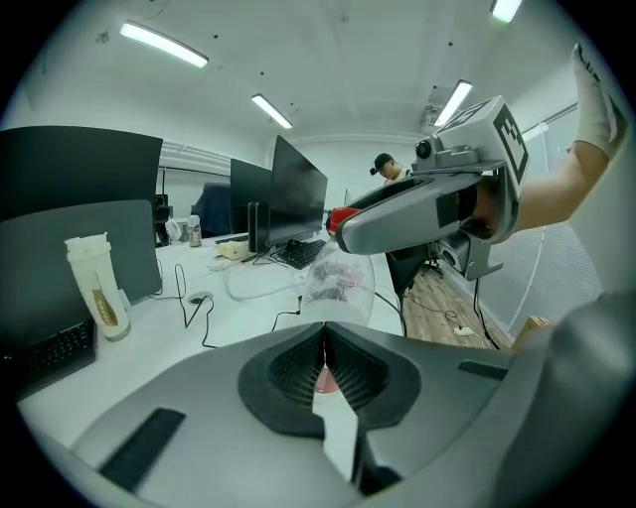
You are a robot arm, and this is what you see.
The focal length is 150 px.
Point <270, 322> sits 0.28 metres from the camera.
The distance from the camera to point <312, 245> is 0.84 metres.
The 3D distance between point <270, 322> and point <451, 271> comes to 3.56 metres.
From the viewpoint of this photo, point <369, 243> is 0.08 metres away.
Of point <451, 271> and point <366, 151>, the camera is closer to point <451, 271>.
The camera depth at point <445, 301> is 1.69 metres.
The image puts point <204, 145> at a depth of 2.08 metres.
